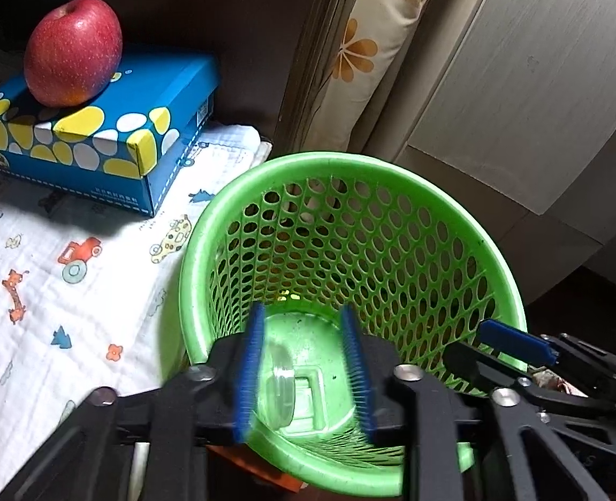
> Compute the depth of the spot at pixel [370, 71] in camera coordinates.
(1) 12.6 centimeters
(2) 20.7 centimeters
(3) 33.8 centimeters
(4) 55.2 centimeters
4
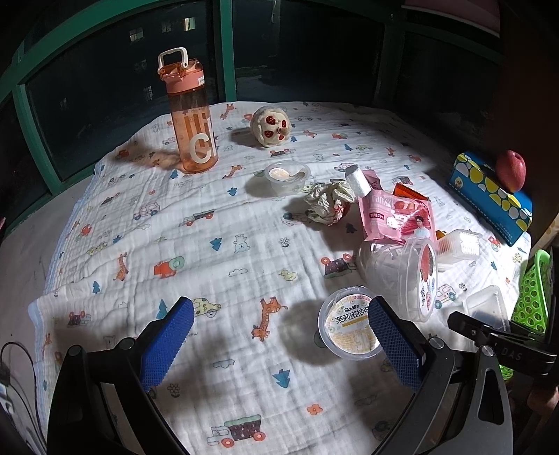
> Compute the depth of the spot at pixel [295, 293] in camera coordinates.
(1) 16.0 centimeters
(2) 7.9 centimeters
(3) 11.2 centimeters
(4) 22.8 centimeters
4
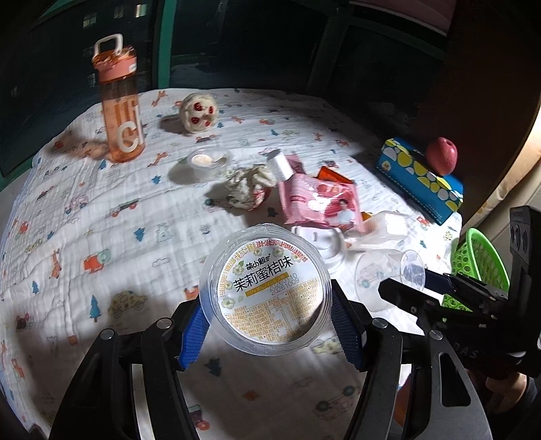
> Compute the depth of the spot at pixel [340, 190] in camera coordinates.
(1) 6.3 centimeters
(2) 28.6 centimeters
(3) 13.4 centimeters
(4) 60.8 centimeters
2
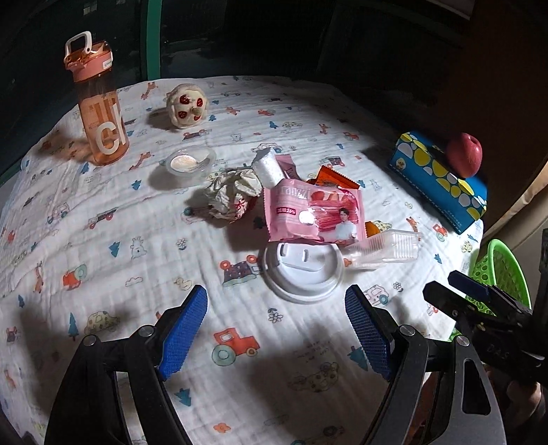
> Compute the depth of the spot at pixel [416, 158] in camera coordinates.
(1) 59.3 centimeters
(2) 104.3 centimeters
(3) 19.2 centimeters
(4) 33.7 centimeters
4
